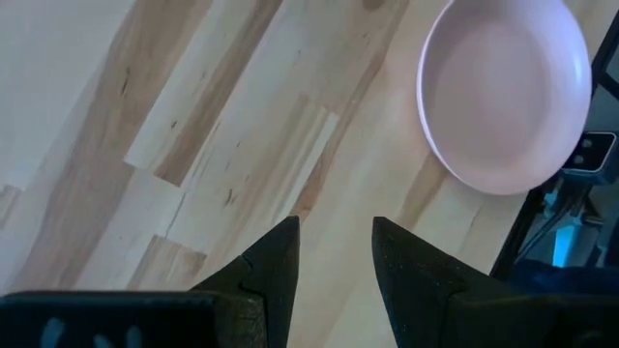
**Give the two-axis move, ignoring depth, that centers the gripper on the pink plate at 504,76. No need to be exact. Reply in plain English.**
Needs 183 mm right and 43 mm up to point at the pink plate at 504,76.

**Robot self-check: advance 500 mm in gripper direction; still short of the pink plate at 504,76? Answer yes or no.**
no

